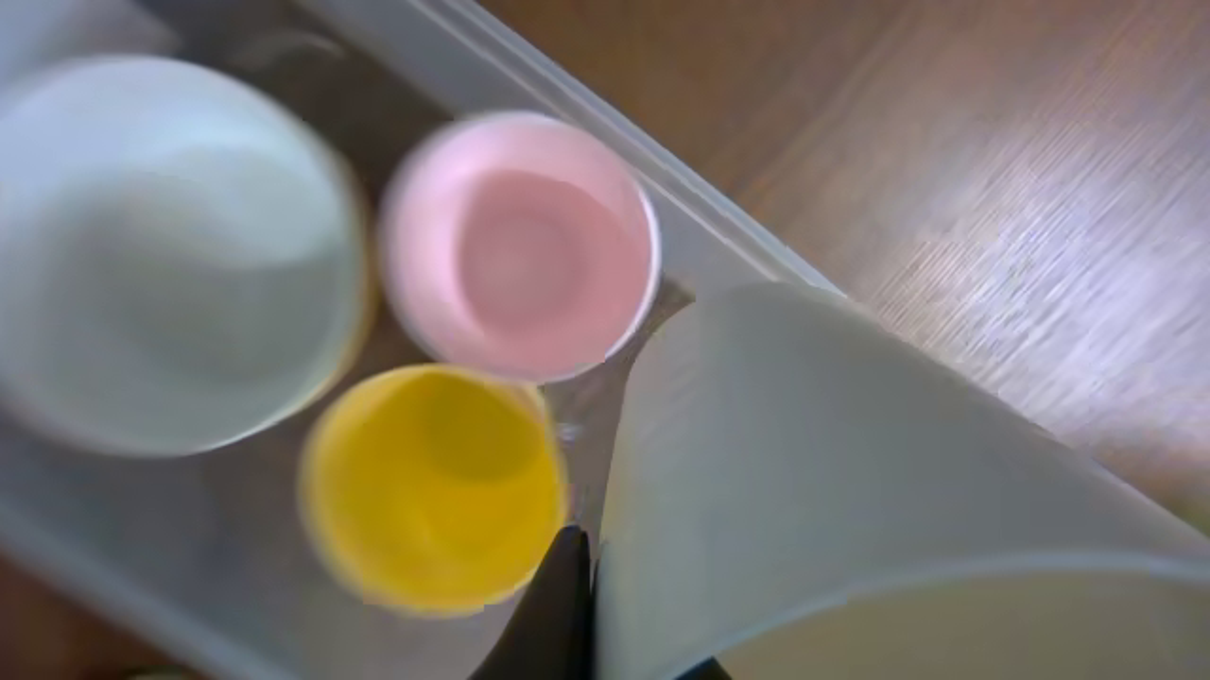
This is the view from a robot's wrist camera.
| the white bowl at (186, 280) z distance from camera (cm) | 23.1 |
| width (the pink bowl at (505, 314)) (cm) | 8.1 |
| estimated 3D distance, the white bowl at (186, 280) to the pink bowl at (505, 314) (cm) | 13.7 |
